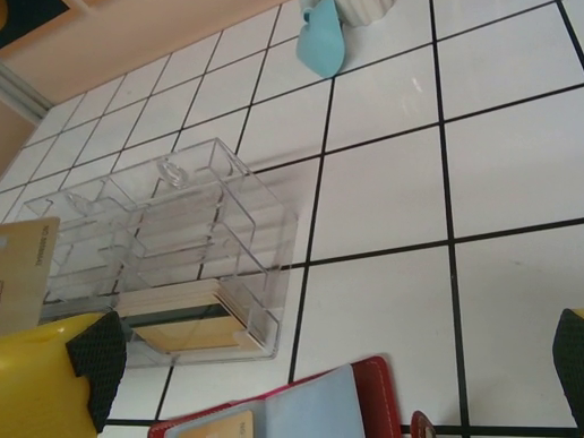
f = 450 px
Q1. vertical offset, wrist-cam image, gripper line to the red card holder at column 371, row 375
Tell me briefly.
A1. Target offset 5.1 inches down.

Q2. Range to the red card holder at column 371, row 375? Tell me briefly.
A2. The red card holder at column 371, row 375 sits about 9.3 inches away.

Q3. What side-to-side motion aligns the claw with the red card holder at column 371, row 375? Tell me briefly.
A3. Close to 0.8 inches right.

